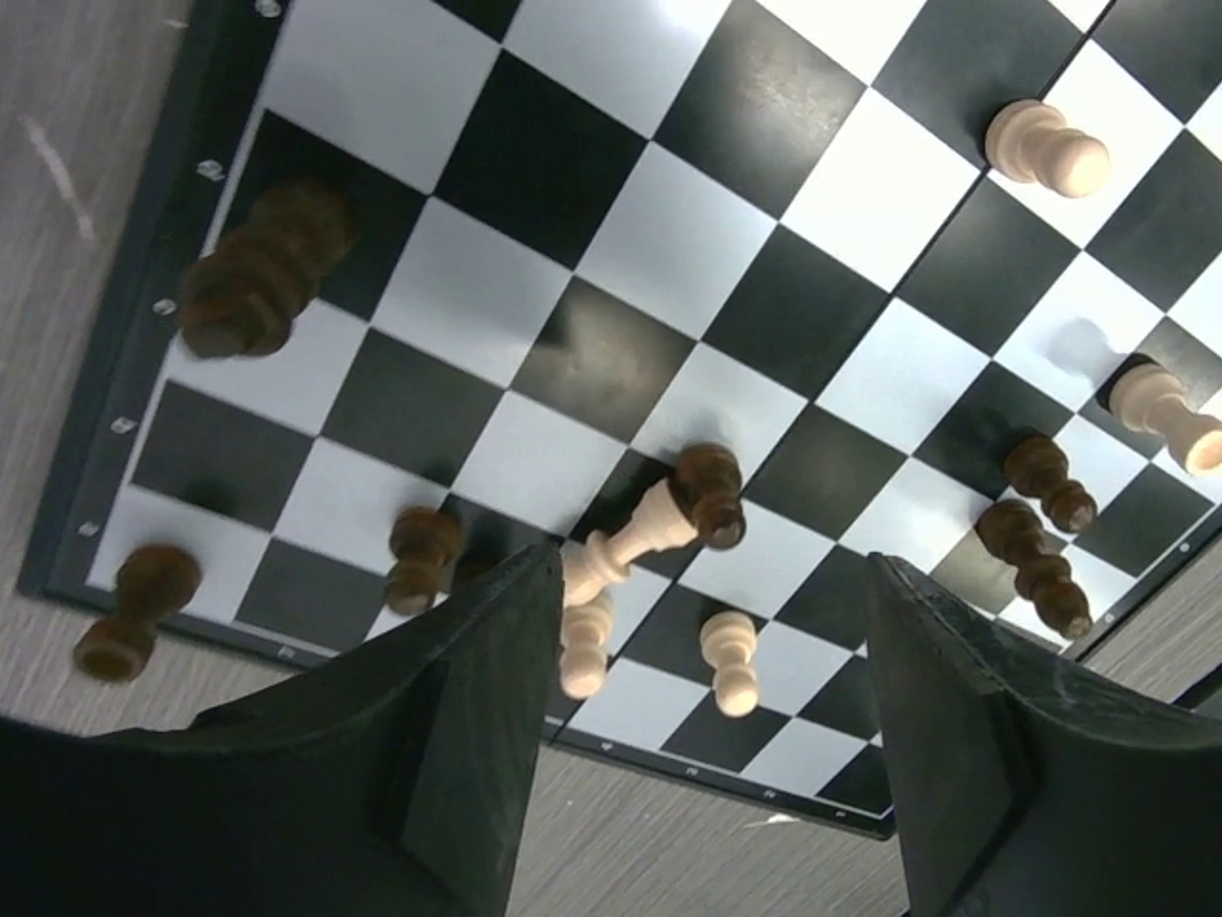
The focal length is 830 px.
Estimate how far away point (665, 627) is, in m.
0.234
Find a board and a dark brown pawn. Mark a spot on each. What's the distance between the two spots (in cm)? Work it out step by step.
Board: at (697, 243), depth ≈ 17.5 cm
Dark brown pawn: at (159, 577), depth ≈ 19.1 cm
Offset in the image plane ≈ 14.6 cm
Depth offset = 19.1 - 17.5 = 1.6 cm
Straight-line distance = sqrt(offset in the image plane^2 + depth offset^2) = sqrt(14.6^2 + 1.6^2) = 14.7 cm
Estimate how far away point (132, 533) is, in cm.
19.3
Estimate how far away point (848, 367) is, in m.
0.196
